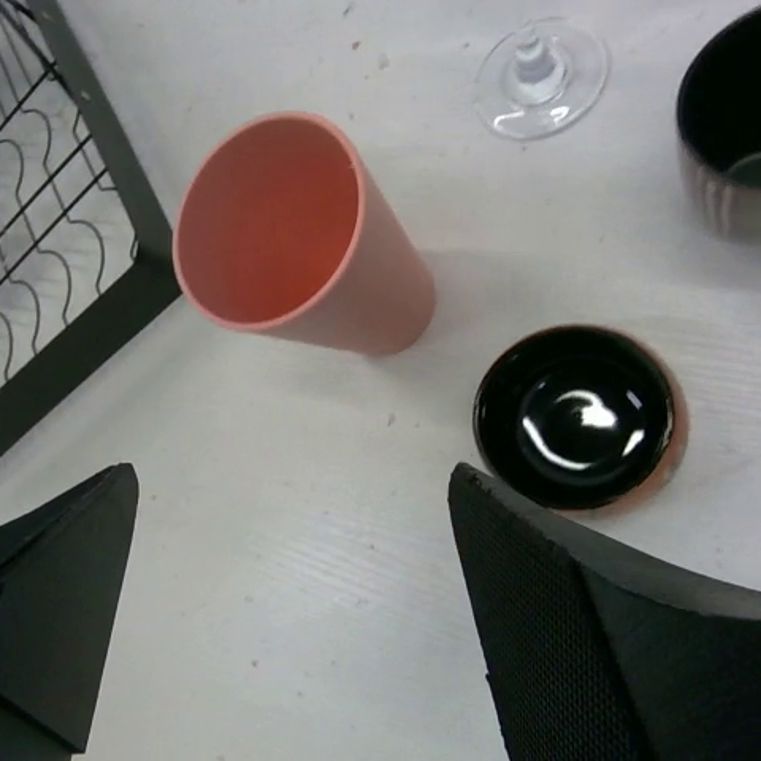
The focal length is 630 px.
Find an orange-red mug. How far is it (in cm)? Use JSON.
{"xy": [579, 417], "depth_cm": 27.2}
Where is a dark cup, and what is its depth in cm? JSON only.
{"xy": [739, 133], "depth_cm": 24.9}
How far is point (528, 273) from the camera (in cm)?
30.9
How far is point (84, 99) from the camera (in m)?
0.41
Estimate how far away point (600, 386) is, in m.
0.27
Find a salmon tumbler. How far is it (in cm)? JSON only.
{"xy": [298, 238], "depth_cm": 30.9}
